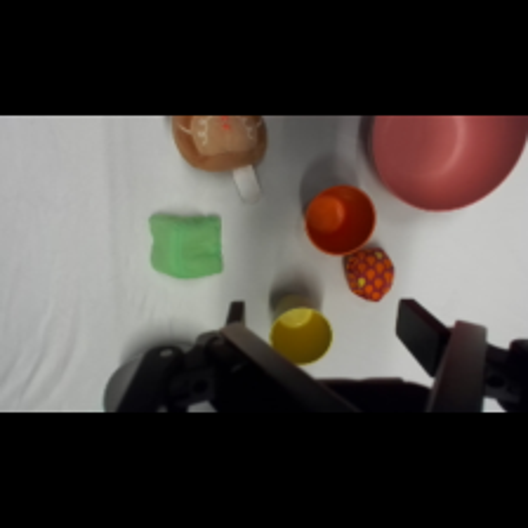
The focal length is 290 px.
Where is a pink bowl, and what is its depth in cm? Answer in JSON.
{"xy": [441, 159], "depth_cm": 37.5}
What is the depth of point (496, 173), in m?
0.334
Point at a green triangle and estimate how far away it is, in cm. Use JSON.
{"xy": [187, 243], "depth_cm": 36.4}
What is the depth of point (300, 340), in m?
0.408
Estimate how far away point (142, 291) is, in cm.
41.8
